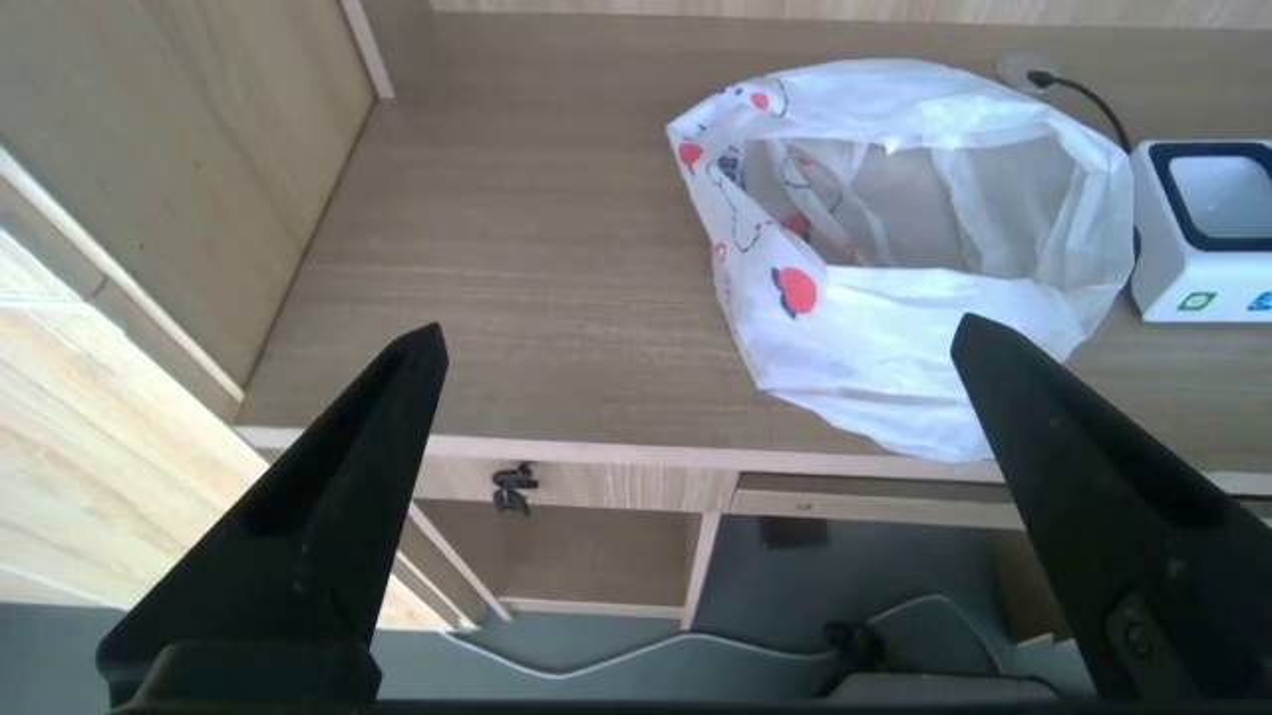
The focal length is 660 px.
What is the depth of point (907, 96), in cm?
46.3
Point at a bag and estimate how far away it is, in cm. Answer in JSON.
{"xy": [897, 219], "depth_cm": 49.3}
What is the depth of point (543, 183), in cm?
51.8
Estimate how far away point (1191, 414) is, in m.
0.405
